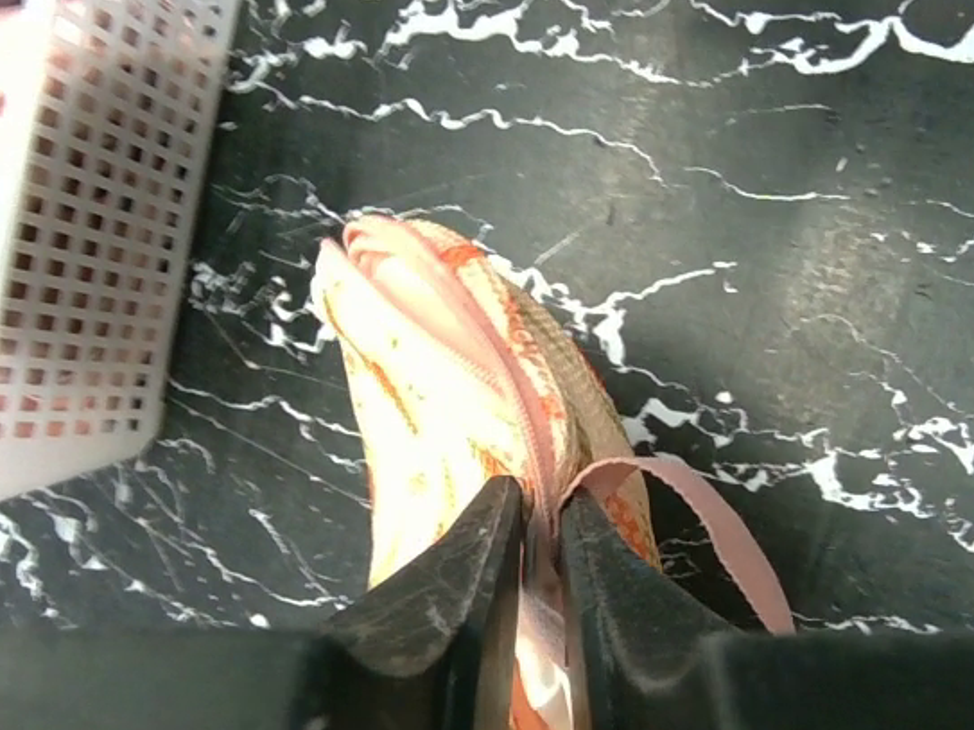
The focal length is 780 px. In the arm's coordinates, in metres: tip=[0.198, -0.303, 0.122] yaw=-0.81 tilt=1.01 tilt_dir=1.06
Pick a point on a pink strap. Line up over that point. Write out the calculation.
Pink strap: pixel (603, 476)
Where the gripper would land: (696, 483)
Offset right in the picture ≈ 0.014 m, after correcting for the viewing angle (in raw pixels, the point is left of the landing spot)
Offset up in the picture ≈ 0.005 m
Picture right, in the arm's axes = (cos(yaw), sin(yaw)) = (cos(-0.81), sin(-0.81)) = (0.689, -0.724)
Picture up, in the arm's axes = (-sin(yaw), cos(yaw)) = (0.724, 0.689)
Move = offset right × picture right + offset up × picture up = 0.014 × (0.689, -0.724) + 0.005 × (0.724, 0.689) = (0.013, -0.007) m
Goal = tip + move = (0.198, -0.303) + (0.013, -0.007) = (0.211, -0.310) m
Length of the move = √(0.013² + (-0.007)²) = 0.015 m
Lined up to begin with (within 0.02 m)? 0.015 < 0.02, so yes
